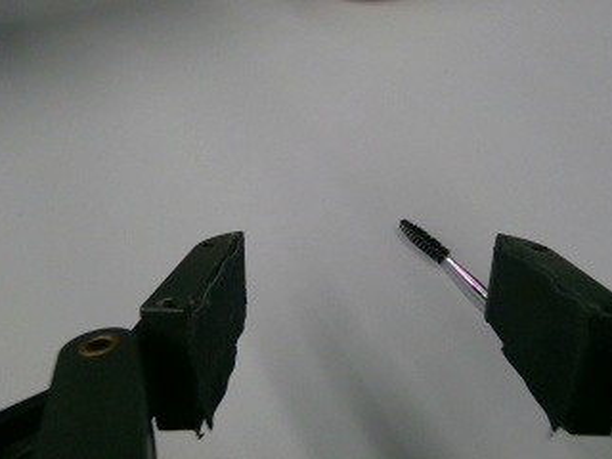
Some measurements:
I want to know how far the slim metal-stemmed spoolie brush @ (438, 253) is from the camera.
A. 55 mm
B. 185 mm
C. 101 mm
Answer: B.
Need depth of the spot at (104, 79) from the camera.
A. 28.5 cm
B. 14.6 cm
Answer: A.
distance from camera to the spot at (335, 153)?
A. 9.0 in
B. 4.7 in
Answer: A.
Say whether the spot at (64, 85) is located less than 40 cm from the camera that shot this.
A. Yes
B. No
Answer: A.
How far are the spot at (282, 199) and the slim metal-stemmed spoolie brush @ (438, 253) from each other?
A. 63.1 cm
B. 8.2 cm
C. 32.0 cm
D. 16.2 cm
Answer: B.
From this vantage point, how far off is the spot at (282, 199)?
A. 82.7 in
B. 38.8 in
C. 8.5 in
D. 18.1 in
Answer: C.
